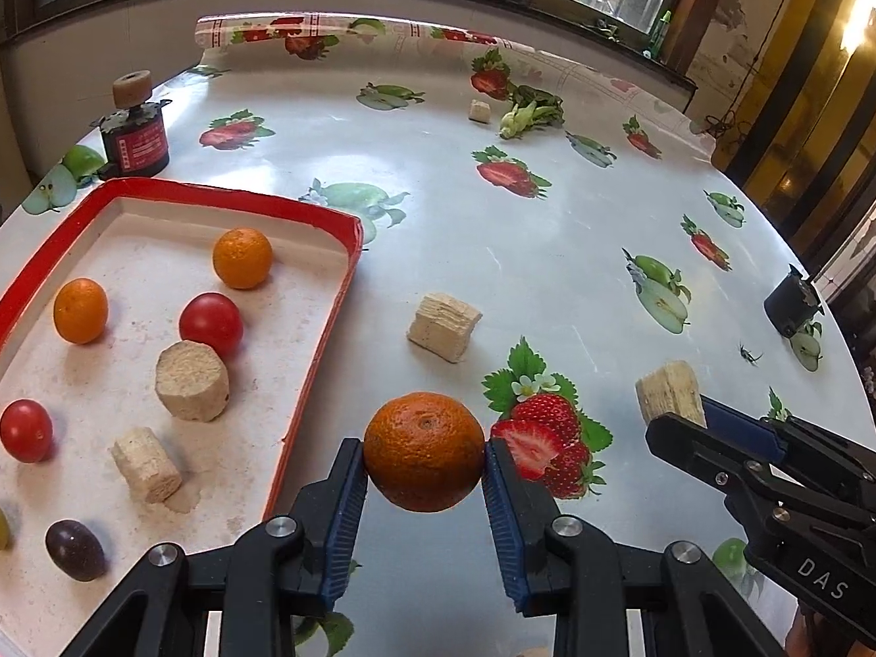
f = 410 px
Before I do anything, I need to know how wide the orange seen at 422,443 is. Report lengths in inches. Around 1.4 inches
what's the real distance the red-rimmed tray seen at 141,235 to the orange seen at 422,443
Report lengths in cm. Around 24.9 centimeters
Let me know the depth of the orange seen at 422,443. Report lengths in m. Around 0.108 meters
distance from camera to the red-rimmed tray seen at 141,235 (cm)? Around 22.4 centimeters
